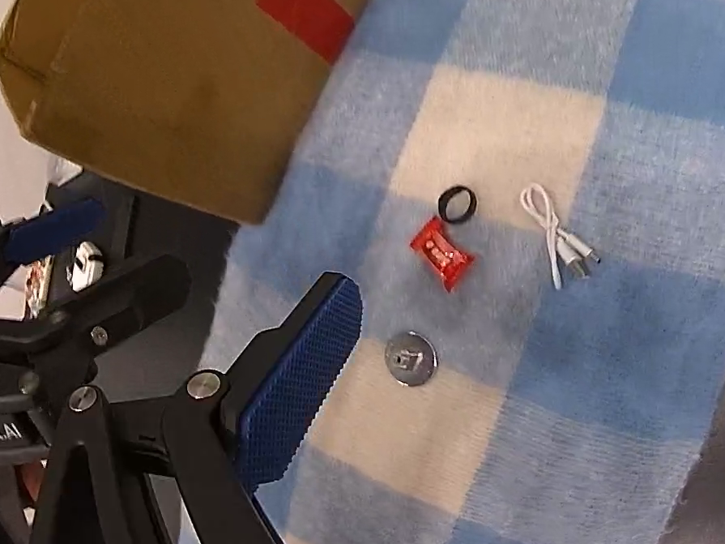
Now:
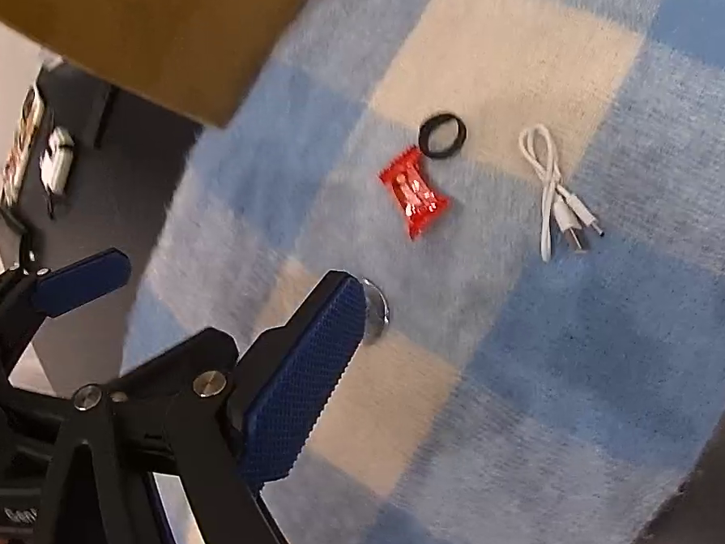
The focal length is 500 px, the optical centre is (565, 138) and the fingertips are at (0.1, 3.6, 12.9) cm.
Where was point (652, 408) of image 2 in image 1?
[664, 391]
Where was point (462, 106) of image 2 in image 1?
[468, 178]
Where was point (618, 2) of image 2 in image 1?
[580, 73]
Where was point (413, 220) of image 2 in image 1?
[446, 276]
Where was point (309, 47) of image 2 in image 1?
[327, 146]
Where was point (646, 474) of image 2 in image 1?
[671, 447]
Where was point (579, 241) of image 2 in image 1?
[582, 270]
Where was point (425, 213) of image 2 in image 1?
[455, 269]
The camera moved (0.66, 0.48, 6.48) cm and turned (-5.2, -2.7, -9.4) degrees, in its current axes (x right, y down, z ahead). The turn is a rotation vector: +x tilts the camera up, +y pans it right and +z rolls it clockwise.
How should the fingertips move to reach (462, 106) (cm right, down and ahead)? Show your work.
Same point in image 1: (468, 178)
Lens distortion: small
Corrected for the turn = (468, 178) rotated by (5.2, 2.7, 9.4) degrees = (491, 118)
Shift in x = 491 - 462 = 29 px
Pixels from centre = 491 - 565 = -74 px
Depth = (focal length * move right - pixels from centre * move ahead) / shift = (500 * 0.66 - (-74) * 6.48) / 29 = (330 - (-479.52)) / 29 = 809.52 / 29 = 27.9 cm
Right of the camera = (x - centre x) * depth / focal length = (462 - 565) * 27.9 / 500 = -5.7 cm
Down from the camera = (y - centre y) * depth / focal length = (106 - 138) * 27.9 / 500 = -1.8 cm
From the fingertips = (right, down, depth) - fingertips = (-5.7, -1.8, 27.9) - (0.1, 3.6, 12.9) = (-5.8, -5.4, 15.0) cm
If I closed now, would that point be between the fingertips? no
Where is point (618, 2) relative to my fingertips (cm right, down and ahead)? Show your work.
Same point in image 1: (580, 73)
Lens distortion: too large to triangulate
Depth ~ 27.9 cm
Right of the camera ~ 3.0 cm
Down from the camera ~ -7.8 cm
From the fingertips = (right, down, depth) - fingertips = (3.0, -7.8, 27.9) - (0.1, 3.6, 12.9) = (2.9, -11.4, 15.0) cm
If I closed now, would that point be between the fingertips? no
